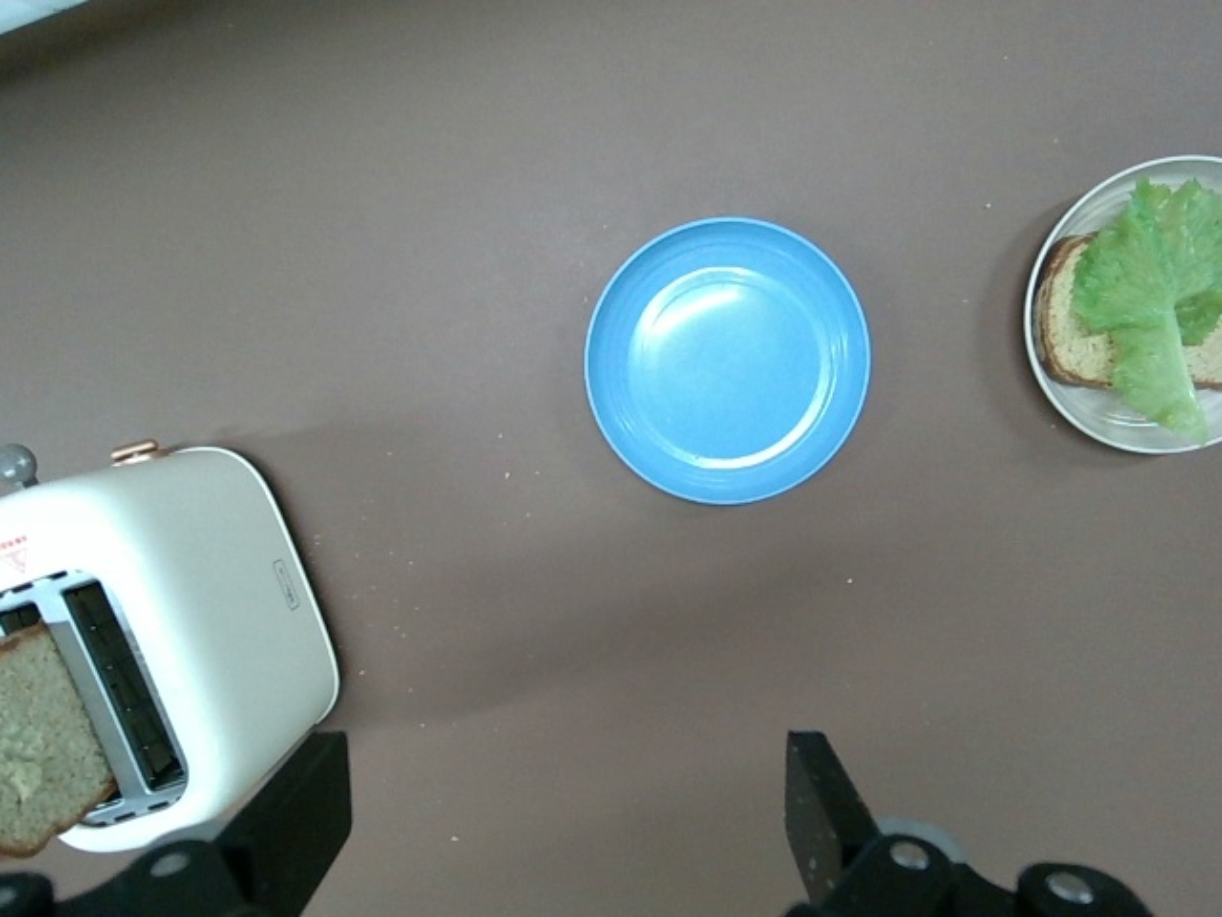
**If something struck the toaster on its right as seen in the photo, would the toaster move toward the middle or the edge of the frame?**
the edge

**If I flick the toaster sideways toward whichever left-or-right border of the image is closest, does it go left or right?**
left

